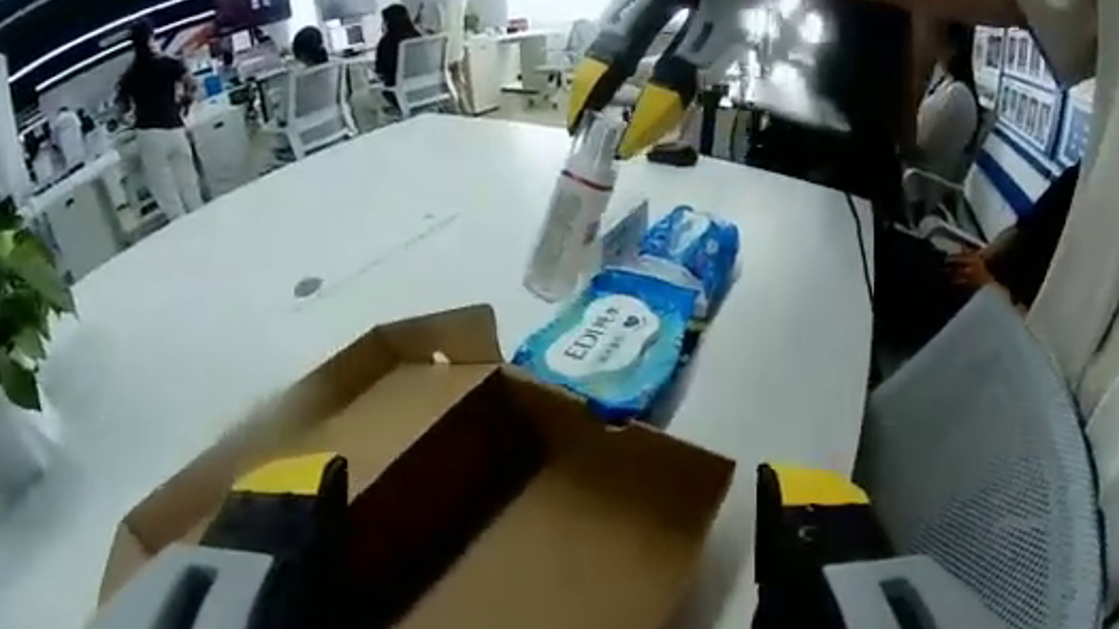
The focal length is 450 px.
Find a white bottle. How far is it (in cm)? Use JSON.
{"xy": [568, 235], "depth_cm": 27.0}
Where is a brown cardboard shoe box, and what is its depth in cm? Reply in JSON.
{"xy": [525, 534], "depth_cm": 25.5}
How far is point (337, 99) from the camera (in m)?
2.389
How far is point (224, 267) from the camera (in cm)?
55.5
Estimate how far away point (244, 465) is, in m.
0.257
